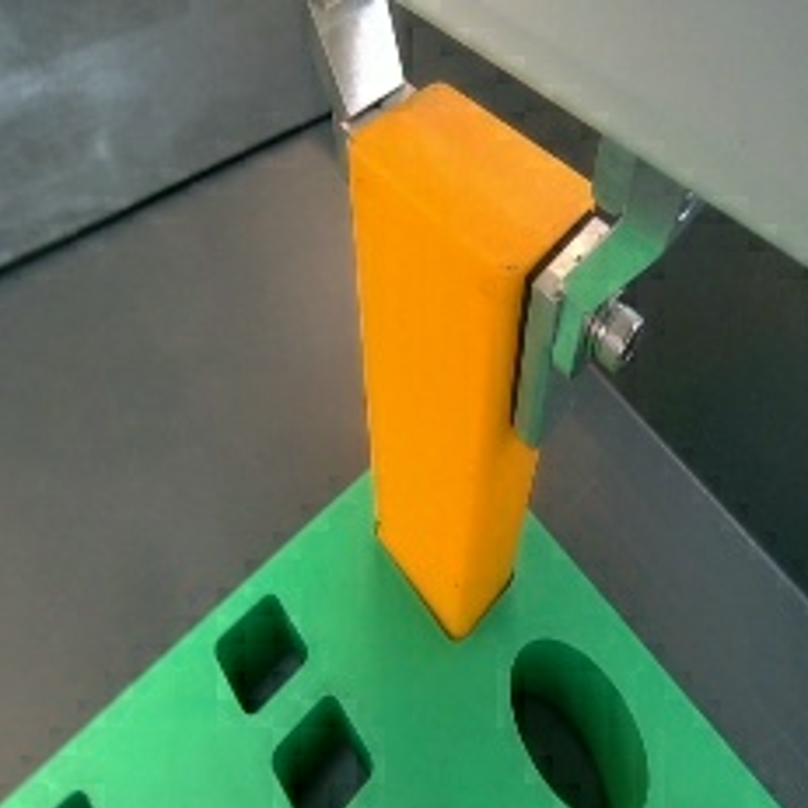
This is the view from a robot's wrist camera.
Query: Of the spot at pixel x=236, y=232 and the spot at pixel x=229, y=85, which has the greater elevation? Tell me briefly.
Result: It's the spot at pixel x=229, y=85.
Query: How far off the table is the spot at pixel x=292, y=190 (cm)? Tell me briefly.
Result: Its height is 0.0cm.
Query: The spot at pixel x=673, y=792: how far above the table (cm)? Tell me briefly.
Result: It's 5.0cm up.
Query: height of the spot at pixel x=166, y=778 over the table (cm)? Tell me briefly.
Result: It's 5.1cm up.
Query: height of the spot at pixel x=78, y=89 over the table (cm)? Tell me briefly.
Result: It's 4.7cm up.
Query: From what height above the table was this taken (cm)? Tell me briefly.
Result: The camera is at 25.1cm.
